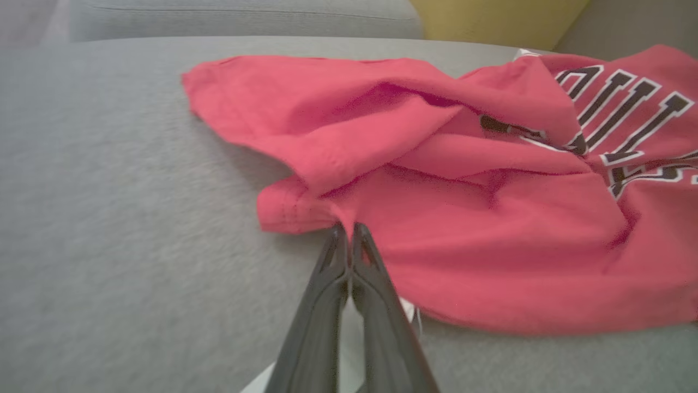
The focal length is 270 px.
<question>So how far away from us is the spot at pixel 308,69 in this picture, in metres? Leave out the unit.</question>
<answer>0.135</answer>
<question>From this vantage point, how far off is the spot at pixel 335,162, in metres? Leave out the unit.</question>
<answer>0.103</answer>
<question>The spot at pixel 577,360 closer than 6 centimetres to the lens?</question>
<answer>No</answer>
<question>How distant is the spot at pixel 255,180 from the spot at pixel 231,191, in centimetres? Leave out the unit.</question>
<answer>1.3</answer>
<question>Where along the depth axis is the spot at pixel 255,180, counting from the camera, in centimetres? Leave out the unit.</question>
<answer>13.3</answer>
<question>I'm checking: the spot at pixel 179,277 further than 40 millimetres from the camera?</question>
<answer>Yes</answer>
